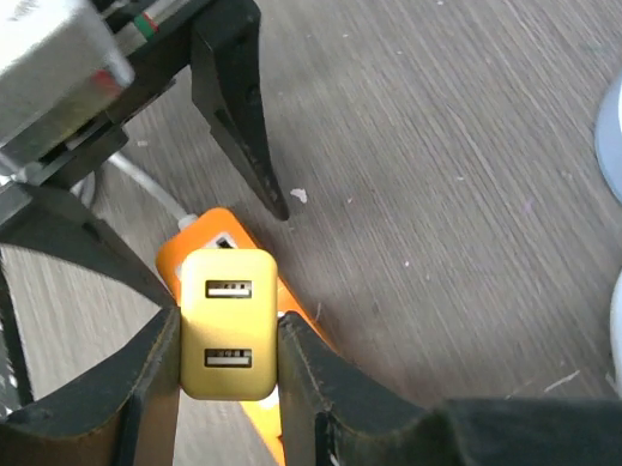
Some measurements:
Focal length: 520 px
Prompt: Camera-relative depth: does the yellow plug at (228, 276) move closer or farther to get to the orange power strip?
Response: farther

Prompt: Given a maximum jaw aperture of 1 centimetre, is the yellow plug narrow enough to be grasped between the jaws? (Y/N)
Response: N

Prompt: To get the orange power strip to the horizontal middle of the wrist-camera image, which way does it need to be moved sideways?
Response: right

